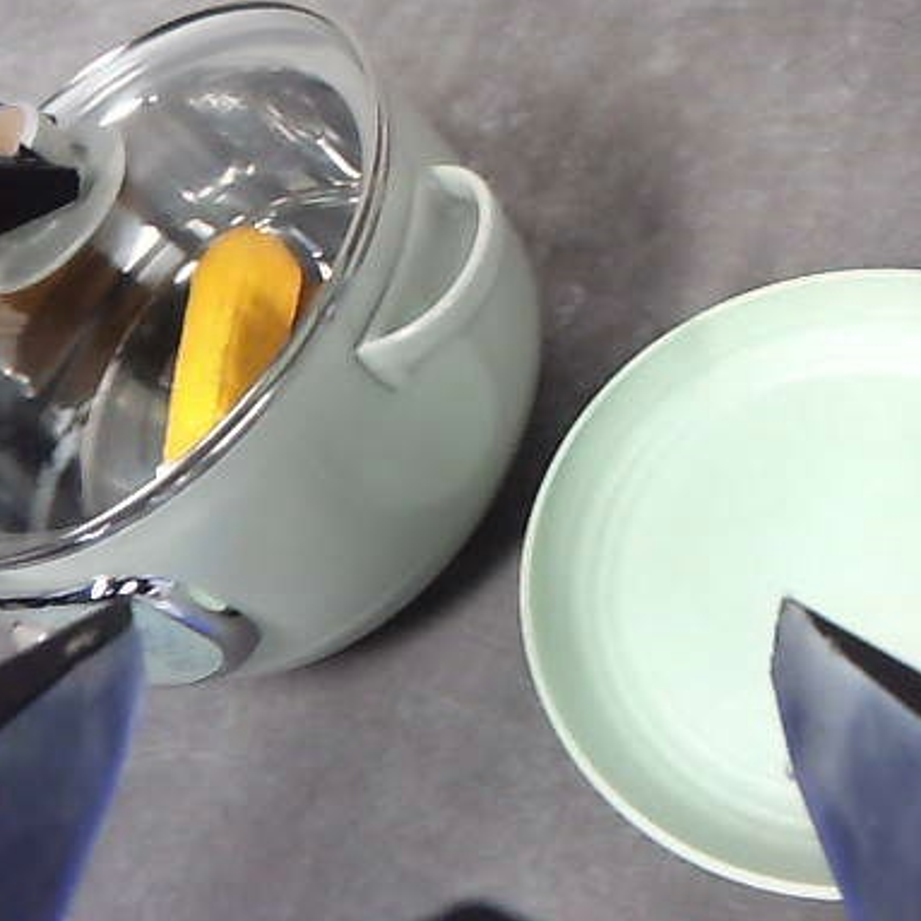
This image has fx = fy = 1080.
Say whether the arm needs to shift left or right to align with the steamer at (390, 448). Looks like left.
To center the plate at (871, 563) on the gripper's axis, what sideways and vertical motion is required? Shift 130 millimeters right and 95 millimeters down.
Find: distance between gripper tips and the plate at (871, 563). About 247 millimeters from the plate at (871, 563).
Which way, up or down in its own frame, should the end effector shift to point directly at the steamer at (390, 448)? Shift down.
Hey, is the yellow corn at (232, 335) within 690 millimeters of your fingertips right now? Yep.
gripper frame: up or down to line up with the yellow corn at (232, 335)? Go down.
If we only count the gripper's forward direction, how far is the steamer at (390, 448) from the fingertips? Something like 212 millimeters.
